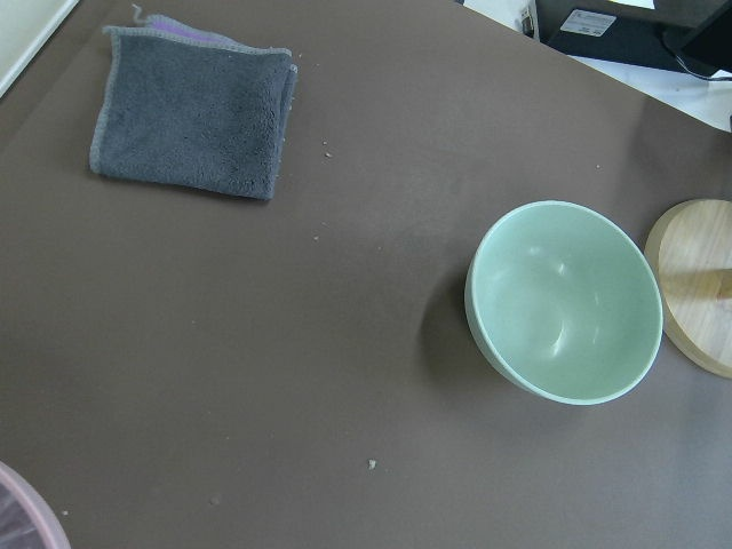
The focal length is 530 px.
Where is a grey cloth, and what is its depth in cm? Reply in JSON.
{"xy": [195, 113], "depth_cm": 37.6}
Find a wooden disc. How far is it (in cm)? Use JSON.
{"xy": [690, 240], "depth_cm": 42.8}
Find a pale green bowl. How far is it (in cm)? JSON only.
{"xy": [563, 300], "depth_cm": 38.6}
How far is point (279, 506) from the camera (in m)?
0.32
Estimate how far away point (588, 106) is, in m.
0.46
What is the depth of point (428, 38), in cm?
44.8
